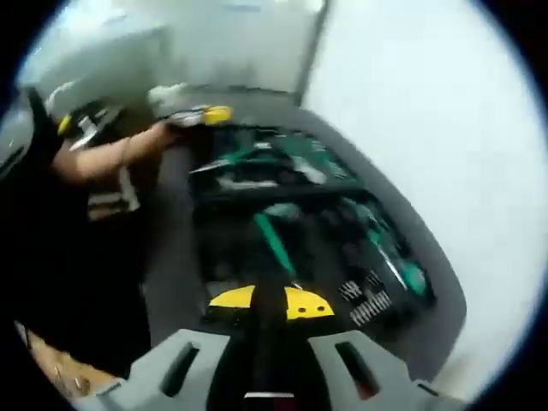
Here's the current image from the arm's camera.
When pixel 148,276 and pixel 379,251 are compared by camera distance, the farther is pixel 379,251.
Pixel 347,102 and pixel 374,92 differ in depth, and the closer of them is pixel 374,92.
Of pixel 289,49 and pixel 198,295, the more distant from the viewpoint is pixel 289,49.
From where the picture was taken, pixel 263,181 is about 0.317 metres away.
